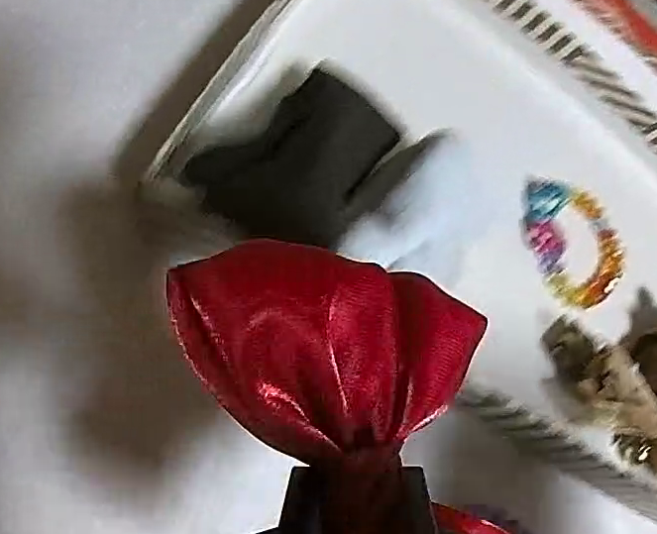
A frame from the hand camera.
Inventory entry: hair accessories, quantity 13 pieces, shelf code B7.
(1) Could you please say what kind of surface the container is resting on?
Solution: A plain white surface
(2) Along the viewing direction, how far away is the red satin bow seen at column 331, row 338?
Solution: About 0.109 metres
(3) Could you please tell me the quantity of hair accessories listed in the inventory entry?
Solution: The inventory entry lists 13 pieces.
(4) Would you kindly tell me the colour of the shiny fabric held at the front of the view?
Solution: Deep red
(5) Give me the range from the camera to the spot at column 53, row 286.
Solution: About 0.200 metres
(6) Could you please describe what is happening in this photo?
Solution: A dark gripper is holding a piece of shiny, gathered red fabric above a white surface. Behind it is a white tray or box with striped edges, holding a blurry black item, a ring-shaped multicoloured item and a brownish item.
